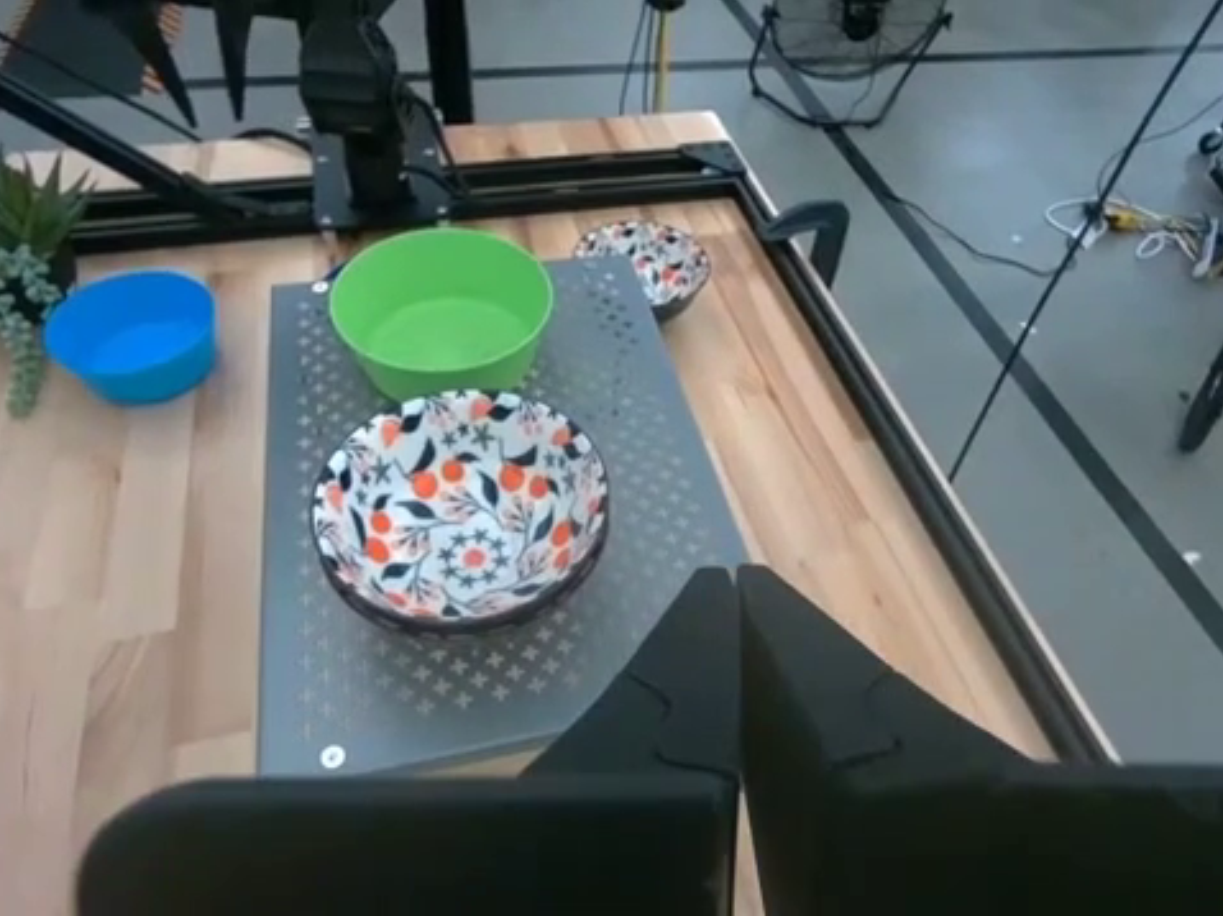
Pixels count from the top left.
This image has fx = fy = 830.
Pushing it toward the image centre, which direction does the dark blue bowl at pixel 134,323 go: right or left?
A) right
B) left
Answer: A)
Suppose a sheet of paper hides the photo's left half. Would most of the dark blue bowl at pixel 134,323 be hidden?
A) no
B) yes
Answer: B)
